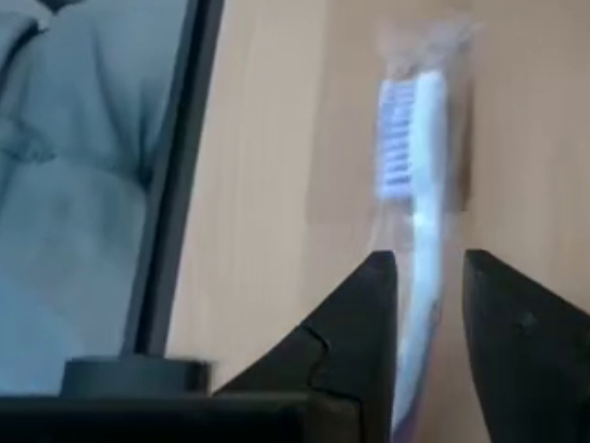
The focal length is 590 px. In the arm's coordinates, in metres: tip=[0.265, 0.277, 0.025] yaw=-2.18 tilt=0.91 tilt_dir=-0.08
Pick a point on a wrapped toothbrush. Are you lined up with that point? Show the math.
Wrapped toothbrush: pixel (410, 206)
Where the gripper would land if lowered vertically: (480, 293)
Error right in the picture: about -0.016 m
Error up in the picture: about 0.023 m
Picture right, in the arm's axes = (cos(yaw), sin(yaw)) = (cos(-2.18), sin(-2.18)) = (-0.572, -0.820)
Picture up, in the arm's axes = (-sin(yaw), cos(yaw)) = (0.820, -0.572)
Move = error right * picture right + error up * picture up = -0.016 * (-0.572, -0.820) + 0.023 * (0.820, -0.572) = (0.028, 0.000) m
Goal = tip + move = (0.265, 0.277) + (0.028, 0.000) = (0.293, 0.277) m
Distance to move = sqrt(0.028^2 + 0.000^2) = 0.028 m
Lined up (within 0.02 m)? 0.028 >= 0.02, so no
